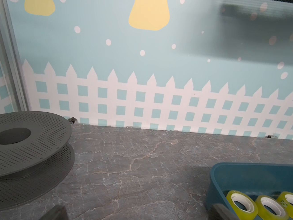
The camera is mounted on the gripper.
Which side would I find the tape rolls seen at <271, 210> on relative to my fingers, left or right?
1: right
2: left
-> 1
What is the depth gap between the gripper fingertips and the tape rolls seen at <271, 210>, along the approach direction only?
1: 12.5 centimeters
2: 6.9 centimeters
-> 1
